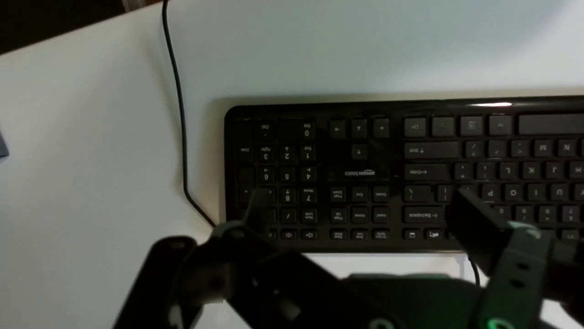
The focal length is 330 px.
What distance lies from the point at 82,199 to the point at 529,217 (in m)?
0.425

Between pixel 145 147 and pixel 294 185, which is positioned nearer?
pixel 294 185

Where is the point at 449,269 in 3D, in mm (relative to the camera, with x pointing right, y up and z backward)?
(150, -100, -324)

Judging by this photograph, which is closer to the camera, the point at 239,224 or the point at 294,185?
the point at 239,224

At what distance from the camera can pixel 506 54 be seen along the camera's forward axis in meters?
0.294

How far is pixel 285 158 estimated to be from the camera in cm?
30.2

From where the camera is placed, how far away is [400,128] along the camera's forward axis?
295 millimetres

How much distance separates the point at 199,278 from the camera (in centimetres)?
11.1

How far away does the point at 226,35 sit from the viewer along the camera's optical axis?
0.310 m

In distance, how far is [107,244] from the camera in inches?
13.79

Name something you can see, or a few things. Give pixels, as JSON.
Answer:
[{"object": "thin cable", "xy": [182, 124]}]

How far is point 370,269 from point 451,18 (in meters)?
0.243

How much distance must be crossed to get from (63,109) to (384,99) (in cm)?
31.4

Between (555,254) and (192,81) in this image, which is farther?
(192,81)

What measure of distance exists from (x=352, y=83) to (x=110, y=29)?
9.22 inches

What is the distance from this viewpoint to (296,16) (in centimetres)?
30.3

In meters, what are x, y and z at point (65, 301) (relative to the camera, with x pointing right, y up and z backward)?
(-0.249, -0.147, -0.364)

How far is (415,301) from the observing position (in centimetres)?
8.6
